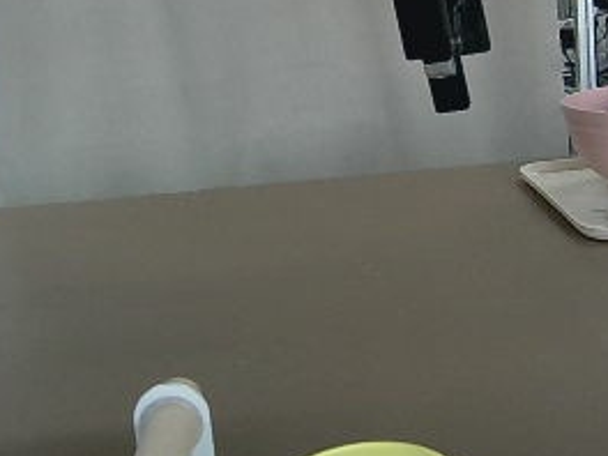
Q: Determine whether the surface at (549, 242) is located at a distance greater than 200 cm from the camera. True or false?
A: false
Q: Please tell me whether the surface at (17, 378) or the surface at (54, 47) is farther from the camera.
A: the surface at (54, 47)
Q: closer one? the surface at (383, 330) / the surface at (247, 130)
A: the surface at (383, 330)
